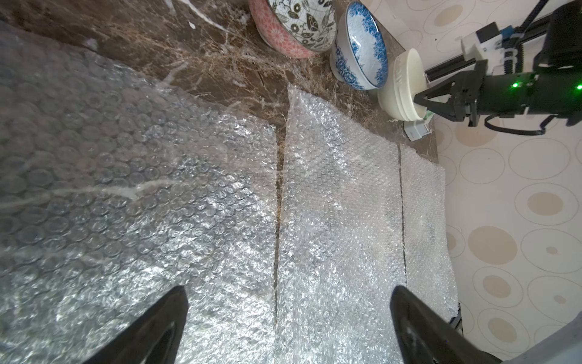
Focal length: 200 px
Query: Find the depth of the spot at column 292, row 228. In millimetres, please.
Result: About 246 millimetres from the camera.
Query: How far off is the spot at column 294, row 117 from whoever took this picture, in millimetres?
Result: The depth is 265 millimetres.
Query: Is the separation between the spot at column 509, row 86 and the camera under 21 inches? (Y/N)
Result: Y.
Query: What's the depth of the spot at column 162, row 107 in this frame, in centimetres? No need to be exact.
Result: Maybe 17 centimetres.
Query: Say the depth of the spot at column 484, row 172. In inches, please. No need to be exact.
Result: 25 inches, roughly.
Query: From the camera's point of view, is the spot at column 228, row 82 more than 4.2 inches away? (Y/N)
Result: Y.
